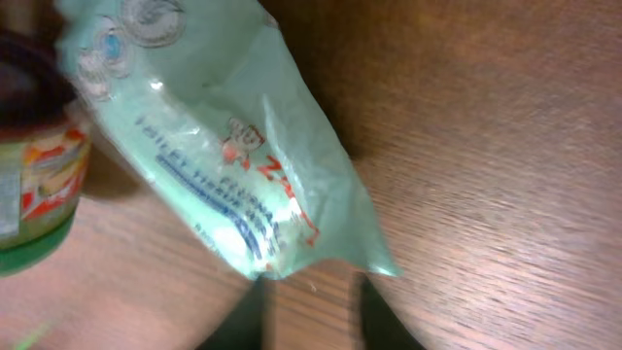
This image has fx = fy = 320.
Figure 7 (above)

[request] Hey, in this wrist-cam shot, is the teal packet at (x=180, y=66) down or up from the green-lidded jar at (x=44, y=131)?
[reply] up
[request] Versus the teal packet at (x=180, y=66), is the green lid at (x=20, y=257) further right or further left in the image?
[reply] left
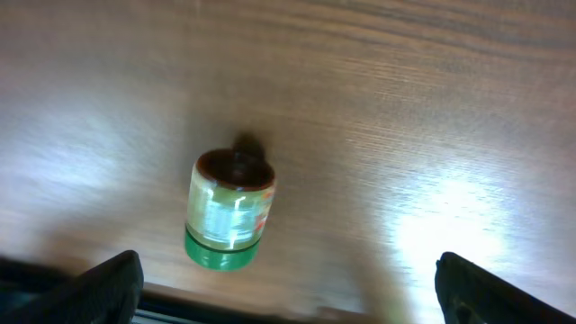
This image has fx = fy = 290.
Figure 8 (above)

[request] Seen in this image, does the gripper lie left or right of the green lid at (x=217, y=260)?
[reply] right
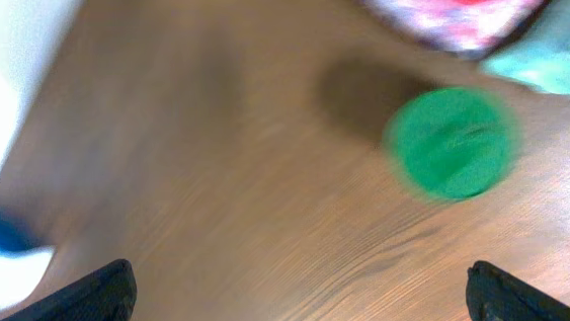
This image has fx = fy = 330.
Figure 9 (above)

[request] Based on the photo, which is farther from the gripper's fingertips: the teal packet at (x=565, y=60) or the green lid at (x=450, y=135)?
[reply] teal packet
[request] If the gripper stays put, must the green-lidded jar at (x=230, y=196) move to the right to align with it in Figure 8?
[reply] yep
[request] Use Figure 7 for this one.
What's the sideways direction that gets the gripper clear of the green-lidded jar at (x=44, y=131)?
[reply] right
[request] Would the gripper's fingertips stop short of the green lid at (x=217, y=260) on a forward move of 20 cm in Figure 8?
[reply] nope
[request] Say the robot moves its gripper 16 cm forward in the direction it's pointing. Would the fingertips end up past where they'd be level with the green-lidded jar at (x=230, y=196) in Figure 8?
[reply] yep
